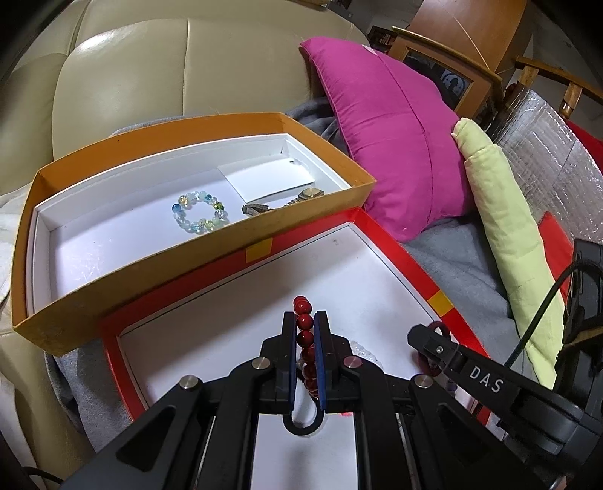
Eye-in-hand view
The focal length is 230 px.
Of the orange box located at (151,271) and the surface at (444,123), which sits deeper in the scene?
surface at (444,123)
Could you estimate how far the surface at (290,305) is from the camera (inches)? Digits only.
7.2
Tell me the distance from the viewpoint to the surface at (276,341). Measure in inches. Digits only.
3.7
